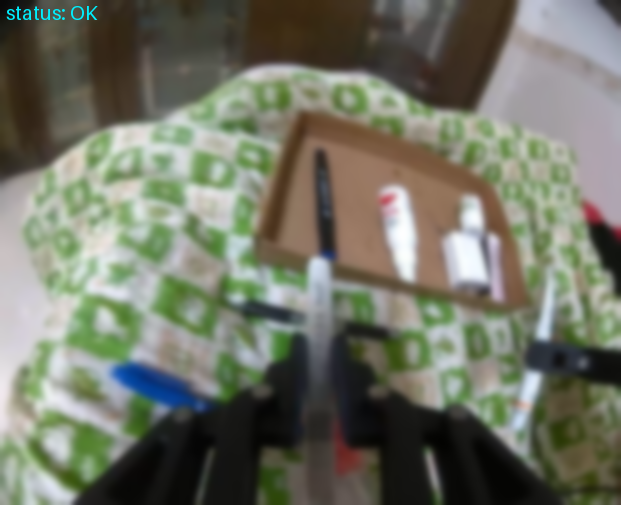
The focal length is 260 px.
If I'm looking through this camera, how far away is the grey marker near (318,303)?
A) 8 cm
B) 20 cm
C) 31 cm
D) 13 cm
D
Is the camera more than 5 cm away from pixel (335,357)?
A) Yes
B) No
A
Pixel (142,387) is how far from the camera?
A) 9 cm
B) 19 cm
A
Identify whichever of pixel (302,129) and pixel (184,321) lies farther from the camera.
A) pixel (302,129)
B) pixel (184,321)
A
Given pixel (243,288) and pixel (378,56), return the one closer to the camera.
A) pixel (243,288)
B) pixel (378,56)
A
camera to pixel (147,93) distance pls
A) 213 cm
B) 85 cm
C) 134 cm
B
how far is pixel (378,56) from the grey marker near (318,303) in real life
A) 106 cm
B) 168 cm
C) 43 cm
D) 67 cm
A
